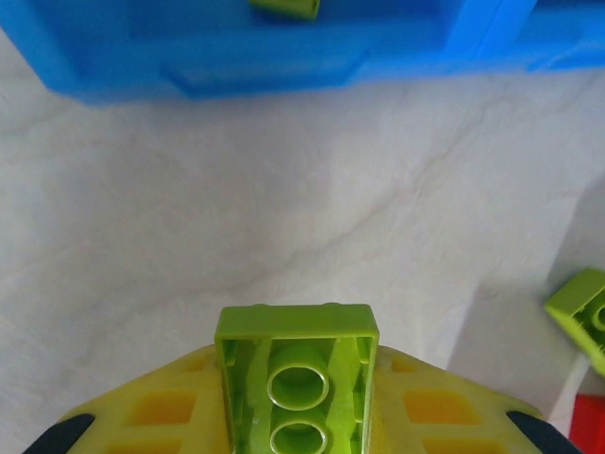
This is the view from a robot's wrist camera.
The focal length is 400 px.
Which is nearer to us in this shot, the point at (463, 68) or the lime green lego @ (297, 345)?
The lime green lego @ (297, 345)
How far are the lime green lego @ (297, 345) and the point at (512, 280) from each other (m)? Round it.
0.17m
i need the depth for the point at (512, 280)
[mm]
213mm
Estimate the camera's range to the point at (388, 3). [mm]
188mm
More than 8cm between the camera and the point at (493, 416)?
No
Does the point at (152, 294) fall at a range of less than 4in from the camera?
No
